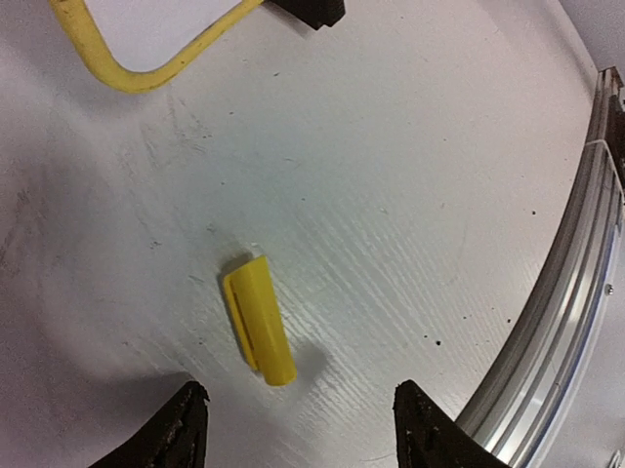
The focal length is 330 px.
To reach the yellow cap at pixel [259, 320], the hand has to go left.
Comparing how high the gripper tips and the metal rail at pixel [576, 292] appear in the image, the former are lower.
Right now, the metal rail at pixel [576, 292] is 224 mm from the gripper tips.
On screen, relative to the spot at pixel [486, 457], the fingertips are higher.
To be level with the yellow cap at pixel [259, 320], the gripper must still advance 16 mm.
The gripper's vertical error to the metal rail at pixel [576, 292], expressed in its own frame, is 37 mm down.
